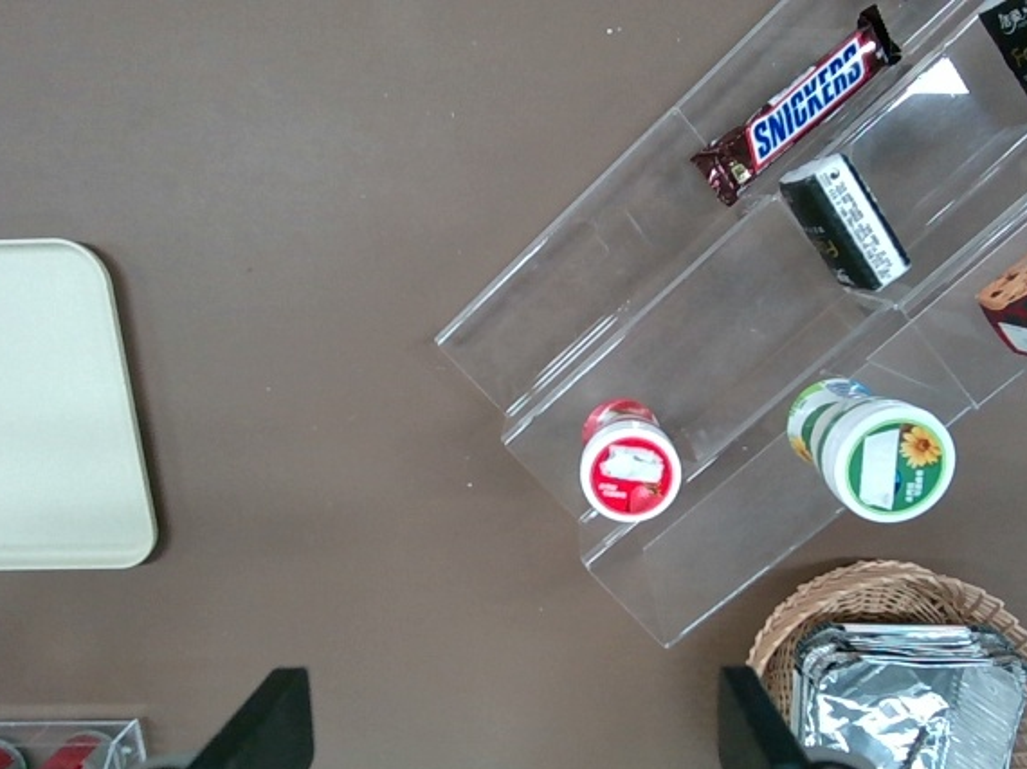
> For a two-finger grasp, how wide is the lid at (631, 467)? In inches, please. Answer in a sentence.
Side to side, the width of the lid at (631, 467) is about 2.1 in.
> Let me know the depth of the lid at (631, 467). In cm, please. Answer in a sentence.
From the viewpoint of this photo, the lid at (631, 467) is 37.5 cm away.
